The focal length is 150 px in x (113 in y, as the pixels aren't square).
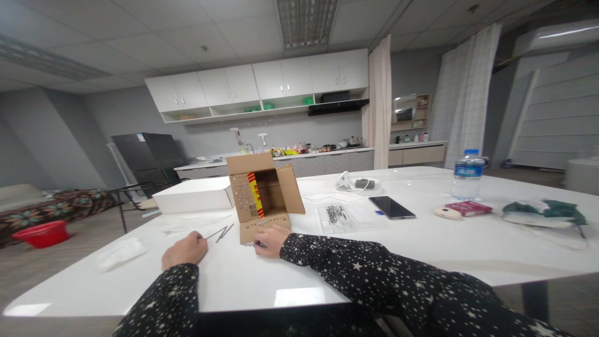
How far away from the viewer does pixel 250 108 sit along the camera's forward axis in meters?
2.533

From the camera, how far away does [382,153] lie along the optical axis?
215.1cm

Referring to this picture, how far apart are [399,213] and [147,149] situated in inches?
139.89

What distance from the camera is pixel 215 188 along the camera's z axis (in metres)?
0.659

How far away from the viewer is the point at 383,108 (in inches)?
75.57

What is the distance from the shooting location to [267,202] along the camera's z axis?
0.598 meters

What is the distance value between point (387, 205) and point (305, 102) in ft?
7.952

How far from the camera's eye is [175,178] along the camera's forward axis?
2.775 metres

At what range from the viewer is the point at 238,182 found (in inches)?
18.74

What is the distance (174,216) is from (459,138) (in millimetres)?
3605

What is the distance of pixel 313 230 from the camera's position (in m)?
0.440

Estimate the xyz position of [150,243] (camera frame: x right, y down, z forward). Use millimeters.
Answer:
(-486, 315, 480)

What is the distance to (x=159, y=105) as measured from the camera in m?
2.339

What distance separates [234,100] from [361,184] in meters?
2.508

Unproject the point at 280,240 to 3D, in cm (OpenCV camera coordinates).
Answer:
(-4.5, 22.0, 35.0)

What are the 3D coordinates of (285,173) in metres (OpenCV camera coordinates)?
(-0.042, 0.013, 0.454)

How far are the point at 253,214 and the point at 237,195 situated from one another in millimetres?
95

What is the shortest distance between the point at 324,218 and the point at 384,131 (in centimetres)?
213.1
